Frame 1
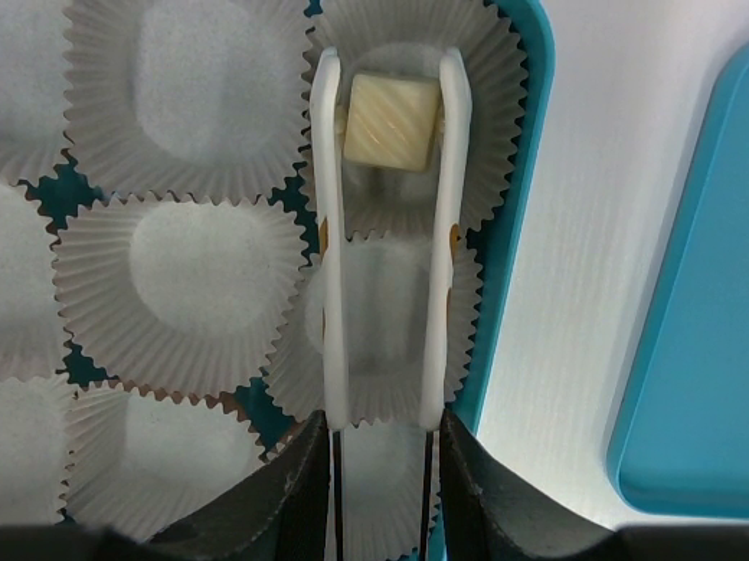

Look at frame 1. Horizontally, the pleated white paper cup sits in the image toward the left.
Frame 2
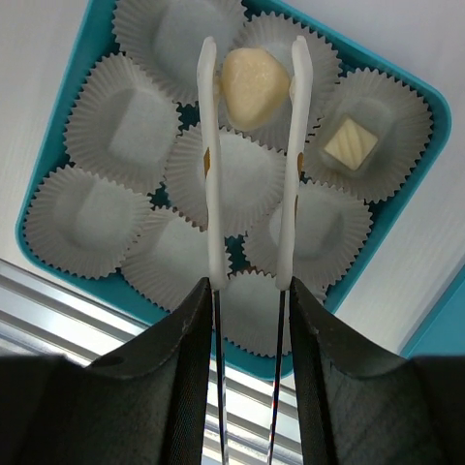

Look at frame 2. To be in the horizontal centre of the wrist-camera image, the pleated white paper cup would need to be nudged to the left.
